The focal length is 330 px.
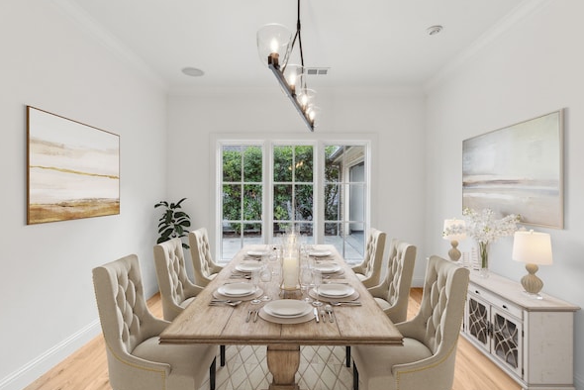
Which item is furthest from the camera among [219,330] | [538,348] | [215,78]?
[215,78]

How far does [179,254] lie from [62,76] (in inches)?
67.4

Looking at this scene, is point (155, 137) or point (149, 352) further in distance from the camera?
point (155, 137)

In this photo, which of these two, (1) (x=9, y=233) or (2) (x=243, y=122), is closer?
(1) (x=9, y=233)

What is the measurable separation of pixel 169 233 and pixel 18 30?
257cm

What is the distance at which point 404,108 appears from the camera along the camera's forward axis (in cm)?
459

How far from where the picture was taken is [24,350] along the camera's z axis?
227 centimetres

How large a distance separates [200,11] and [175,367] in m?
2.63

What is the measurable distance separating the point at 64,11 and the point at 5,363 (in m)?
2.60

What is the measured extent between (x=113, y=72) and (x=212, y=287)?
259 centimetres

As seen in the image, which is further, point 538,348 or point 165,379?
point 538,348

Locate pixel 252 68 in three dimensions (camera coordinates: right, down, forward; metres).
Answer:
(-0.47, -1.51, 3.91)

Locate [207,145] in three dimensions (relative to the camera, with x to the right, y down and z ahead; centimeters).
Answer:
(-121, -71, 466)

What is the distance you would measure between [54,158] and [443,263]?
2.85 meters

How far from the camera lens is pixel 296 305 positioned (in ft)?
5.32

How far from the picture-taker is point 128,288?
5.98 feet

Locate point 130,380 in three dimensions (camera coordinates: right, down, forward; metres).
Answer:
(-0.78, 0.90, 1.59)

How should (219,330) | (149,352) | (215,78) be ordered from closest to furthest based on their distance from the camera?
1. (219,330)
2. (149,352)
3. (215,78)

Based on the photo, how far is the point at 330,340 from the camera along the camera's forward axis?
134 cm

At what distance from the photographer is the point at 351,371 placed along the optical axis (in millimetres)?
2405

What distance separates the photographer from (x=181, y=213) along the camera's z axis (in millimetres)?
4409

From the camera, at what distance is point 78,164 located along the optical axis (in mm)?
2784

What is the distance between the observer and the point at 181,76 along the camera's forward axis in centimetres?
420
